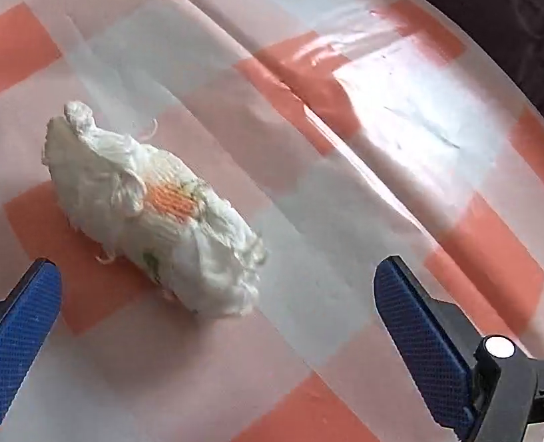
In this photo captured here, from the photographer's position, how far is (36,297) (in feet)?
0.303

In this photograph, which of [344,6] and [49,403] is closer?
[49,403]

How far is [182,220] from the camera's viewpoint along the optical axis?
116 mm

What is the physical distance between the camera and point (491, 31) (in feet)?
0.829

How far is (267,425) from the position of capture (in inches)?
4.84

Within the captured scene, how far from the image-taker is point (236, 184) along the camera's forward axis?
0.498ft

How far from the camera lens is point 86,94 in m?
0.155

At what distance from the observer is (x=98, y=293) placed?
0.417 feet

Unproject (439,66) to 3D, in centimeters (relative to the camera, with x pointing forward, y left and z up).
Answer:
(21.6, -10.1, 8.6)

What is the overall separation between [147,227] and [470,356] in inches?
3.58

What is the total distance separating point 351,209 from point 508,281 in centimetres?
8.0

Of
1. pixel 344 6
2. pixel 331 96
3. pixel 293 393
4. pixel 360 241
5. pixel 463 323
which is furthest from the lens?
pixel 344 6

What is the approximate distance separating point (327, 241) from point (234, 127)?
0.188 feet

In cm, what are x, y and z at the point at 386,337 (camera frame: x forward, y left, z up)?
(14.1, -4.2, -4.3)

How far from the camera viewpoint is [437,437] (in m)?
0.129

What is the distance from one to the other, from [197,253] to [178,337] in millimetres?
34

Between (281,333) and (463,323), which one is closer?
(463,323)

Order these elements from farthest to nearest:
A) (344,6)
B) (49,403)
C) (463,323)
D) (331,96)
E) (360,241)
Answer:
(344,6)
(331,96)
(360,241)
(49,403)
(463,323)

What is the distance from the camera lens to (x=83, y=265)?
0.129 metres

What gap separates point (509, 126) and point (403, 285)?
0.168 metres

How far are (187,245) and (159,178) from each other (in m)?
0.024

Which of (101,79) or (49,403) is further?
(101,79)

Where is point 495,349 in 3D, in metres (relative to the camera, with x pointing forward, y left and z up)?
(0.075, -0.048, -0.029)
